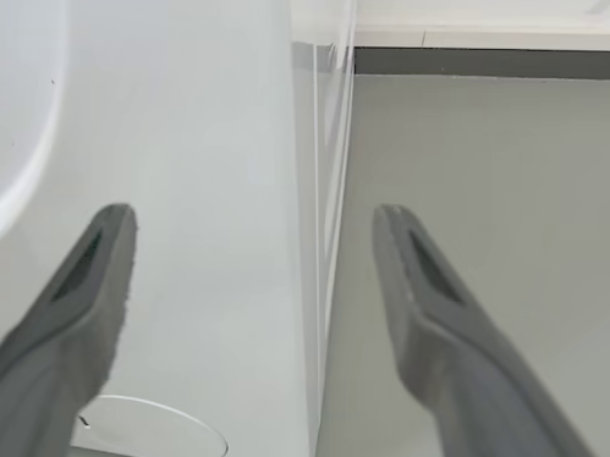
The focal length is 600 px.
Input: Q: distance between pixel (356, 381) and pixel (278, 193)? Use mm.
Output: Approx. 356 millimeters
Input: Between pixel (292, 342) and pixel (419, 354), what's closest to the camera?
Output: Pixel (419, 354)
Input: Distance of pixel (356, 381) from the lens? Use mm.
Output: Approx. 553 millimeters
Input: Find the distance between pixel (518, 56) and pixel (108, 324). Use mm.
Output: Approx. 843 millimeters
